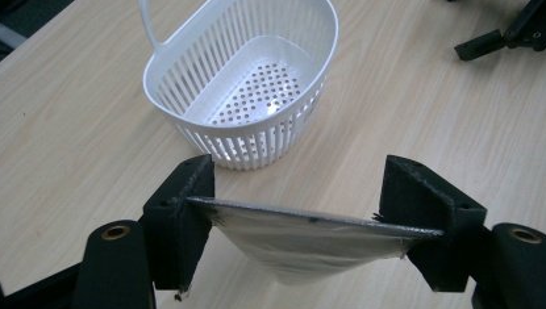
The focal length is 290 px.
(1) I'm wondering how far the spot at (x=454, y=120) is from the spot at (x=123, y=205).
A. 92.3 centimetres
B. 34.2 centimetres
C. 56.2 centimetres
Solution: B.
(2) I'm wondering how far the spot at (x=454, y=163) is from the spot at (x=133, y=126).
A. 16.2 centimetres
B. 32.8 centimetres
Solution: B.
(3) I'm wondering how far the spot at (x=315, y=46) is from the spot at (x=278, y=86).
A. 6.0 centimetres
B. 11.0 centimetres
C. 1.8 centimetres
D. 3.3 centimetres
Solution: A.
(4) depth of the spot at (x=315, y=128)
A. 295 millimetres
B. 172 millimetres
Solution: A.
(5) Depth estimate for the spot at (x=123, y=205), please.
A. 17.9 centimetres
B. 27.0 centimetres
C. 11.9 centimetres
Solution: B.
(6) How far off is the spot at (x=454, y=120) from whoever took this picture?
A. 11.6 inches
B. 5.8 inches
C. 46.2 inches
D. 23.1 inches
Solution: A.
